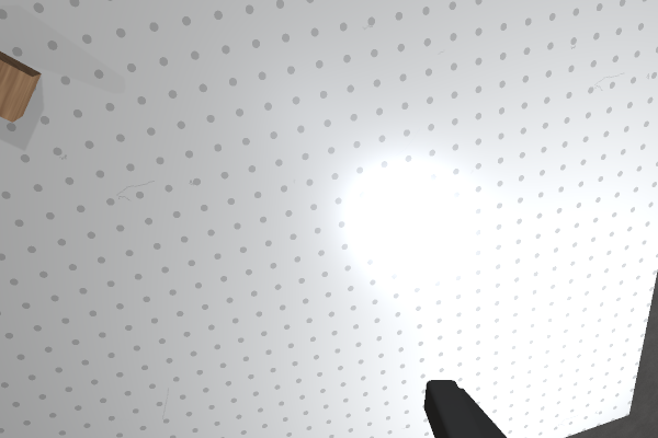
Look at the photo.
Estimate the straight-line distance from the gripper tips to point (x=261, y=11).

271 mm

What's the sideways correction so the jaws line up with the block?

left by 142 mm

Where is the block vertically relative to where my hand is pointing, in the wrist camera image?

up by 64 mm

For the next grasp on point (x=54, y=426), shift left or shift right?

left

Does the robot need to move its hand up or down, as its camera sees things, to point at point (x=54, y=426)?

down

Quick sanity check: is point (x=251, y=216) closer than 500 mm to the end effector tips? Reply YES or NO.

YES

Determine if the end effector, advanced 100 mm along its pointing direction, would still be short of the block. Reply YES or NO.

YES

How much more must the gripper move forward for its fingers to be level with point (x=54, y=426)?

230 mm

